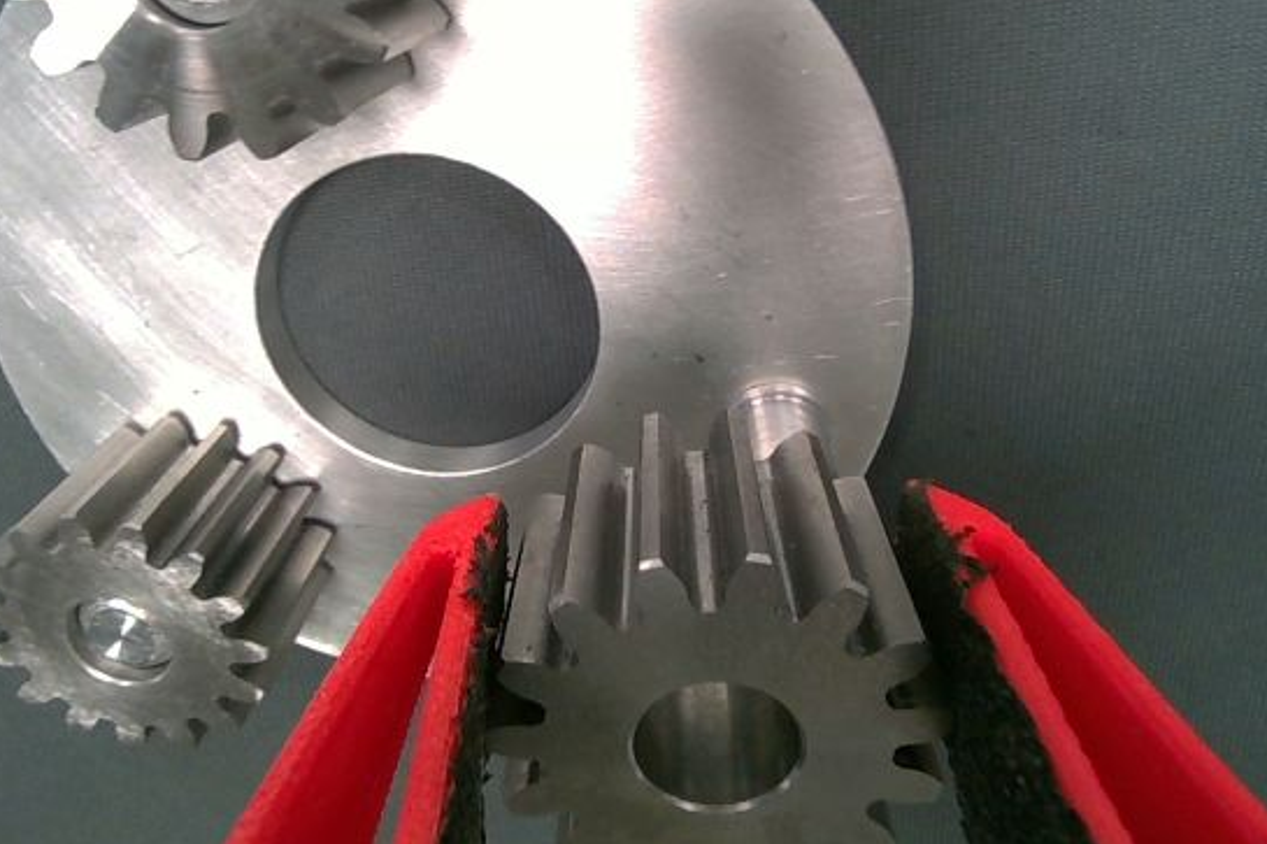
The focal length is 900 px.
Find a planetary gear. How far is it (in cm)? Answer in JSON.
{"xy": [147, 594], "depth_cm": 11.7}
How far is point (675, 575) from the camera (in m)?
0.075
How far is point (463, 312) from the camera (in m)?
0.134
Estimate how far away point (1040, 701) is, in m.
0.066
